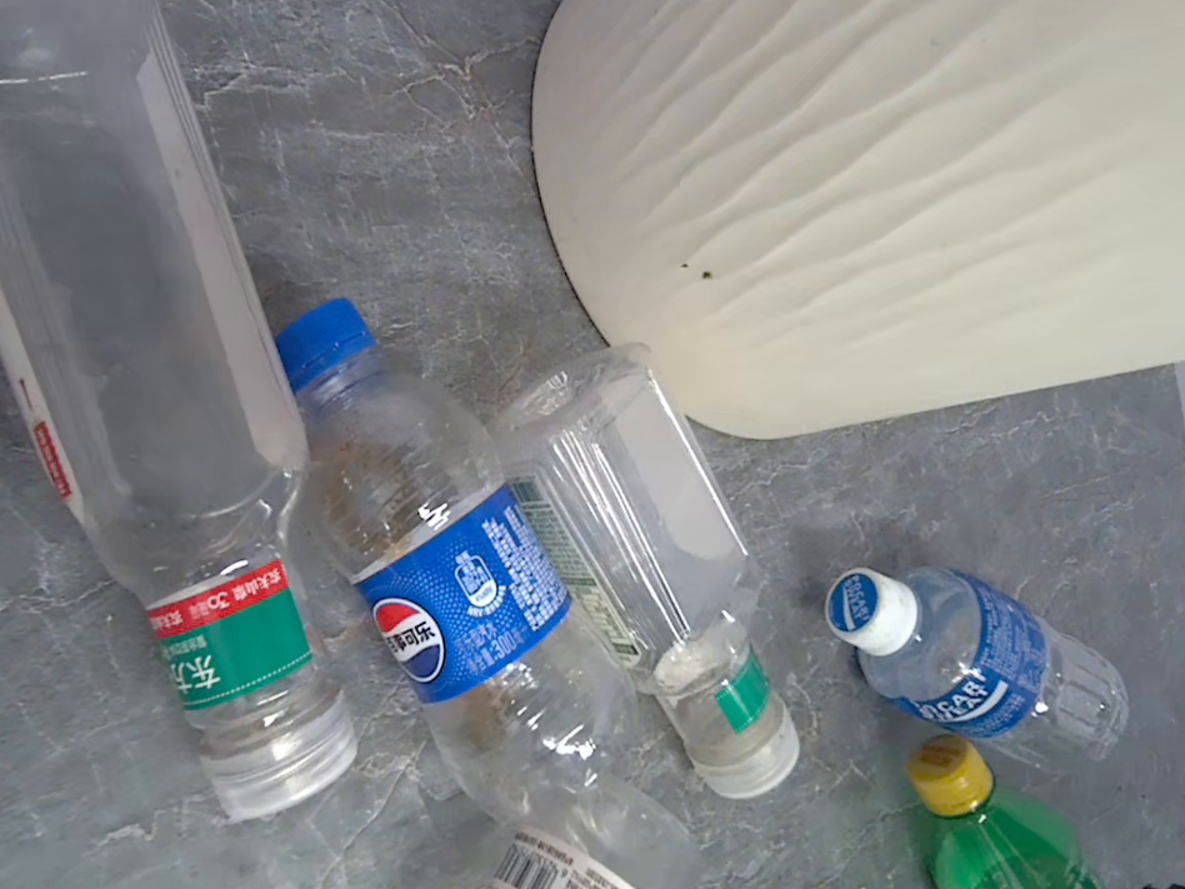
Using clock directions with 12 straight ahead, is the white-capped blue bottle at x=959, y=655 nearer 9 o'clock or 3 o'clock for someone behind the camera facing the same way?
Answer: 3 o'clock
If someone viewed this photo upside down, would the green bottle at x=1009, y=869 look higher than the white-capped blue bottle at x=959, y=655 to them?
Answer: yes
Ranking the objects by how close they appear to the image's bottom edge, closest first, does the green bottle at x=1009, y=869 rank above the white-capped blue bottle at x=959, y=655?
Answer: yes
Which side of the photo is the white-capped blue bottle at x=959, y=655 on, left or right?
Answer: right
